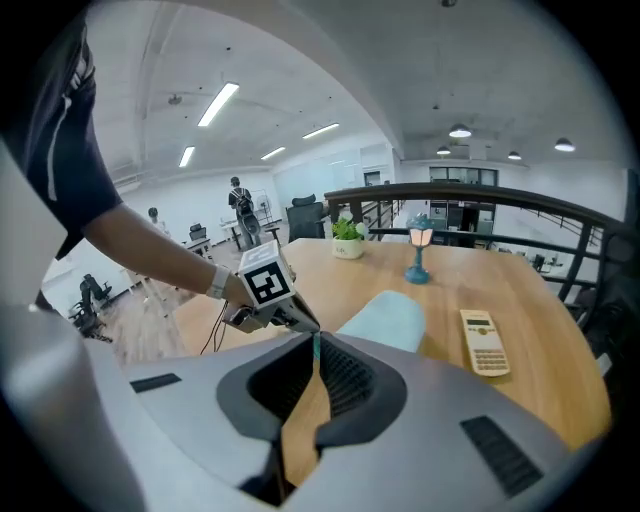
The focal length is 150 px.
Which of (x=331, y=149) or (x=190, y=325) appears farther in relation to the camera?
(x=331, y=149)

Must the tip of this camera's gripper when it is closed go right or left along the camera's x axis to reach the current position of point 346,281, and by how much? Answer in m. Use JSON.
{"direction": "right", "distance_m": 0.090}

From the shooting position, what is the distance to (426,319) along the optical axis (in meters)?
0.26

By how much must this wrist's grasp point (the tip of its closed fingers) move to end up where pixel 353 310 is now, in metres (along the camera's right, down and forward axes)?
(0.086, 0.069, 0.222)

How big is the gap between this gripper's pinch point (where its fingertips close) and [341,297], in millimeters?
285

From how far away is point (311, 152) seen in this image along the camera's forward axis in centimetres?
438.0

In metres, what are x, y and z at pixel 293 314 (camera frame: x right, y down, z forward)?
(-0.041, 0.094, 0.236)

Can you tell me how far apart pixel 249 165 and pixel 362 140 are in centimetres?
378.7

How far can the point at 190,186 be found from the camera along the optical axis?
3398mm

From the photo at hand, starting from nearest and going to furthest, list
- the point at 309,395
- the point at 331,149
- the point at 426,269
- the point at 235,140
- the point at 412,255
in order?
the point at 309,395
the point at 426,269
the point at 412,255
the point at 235,140
the point at 331,149

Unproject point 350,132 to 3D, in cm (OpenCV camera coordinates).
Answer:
(97.2, -382.0, 381.5)

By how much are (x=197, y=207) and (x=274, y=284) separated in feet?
17.15

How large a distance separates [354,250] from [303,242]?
0.39m

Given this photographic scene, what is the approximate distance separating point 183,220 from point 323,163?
4558 millimetres

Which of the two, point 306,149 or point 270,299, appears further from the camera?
point 306,149

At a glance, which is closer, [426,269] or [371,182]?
[426,269]

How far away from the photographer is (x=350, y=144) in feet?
12.98

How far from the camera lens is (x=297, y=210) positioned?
1.97 m

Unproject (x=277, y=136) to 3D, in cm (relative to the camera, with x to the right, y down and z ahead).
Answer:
(-126.3, -369.4, 382.6)

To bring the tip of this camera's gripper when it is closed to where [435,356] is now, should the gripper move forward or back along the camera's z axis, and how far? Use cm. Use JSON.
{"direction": "forward", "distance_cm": 7.8}

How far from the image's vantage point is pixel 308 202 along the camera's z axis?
1.99 m

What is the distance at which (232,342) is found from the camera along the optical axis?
28.4 centimetres

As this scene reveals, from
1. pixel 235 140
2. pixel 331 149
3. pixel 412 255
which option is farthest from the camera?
pixel 331 149

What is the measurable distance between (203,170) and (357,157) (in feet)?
15.54

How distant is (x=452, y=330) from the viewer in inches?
8.47

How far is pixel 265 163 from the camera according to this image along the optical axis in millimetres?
4890

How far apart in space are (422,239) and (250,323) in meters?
0.41
